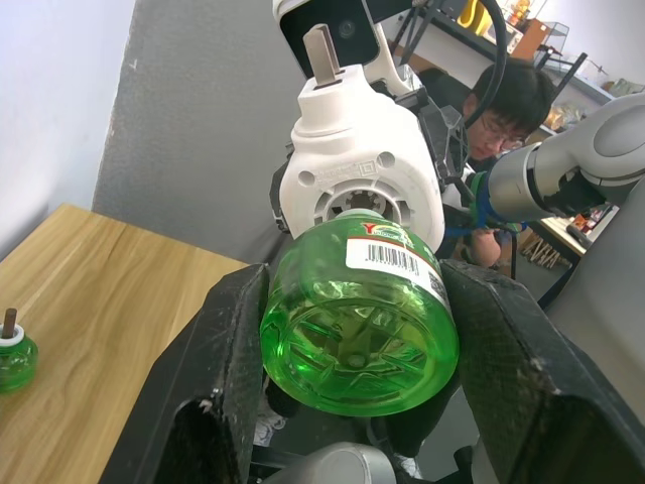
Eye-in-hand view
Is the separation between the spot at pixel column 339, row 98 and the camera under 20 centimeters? Yep
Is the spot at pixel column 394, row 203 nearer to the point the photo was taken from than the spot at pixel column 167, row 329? Yep
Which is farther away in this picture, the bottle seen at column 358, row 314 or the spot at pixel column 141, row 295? The spot at pixel column 141, row 295
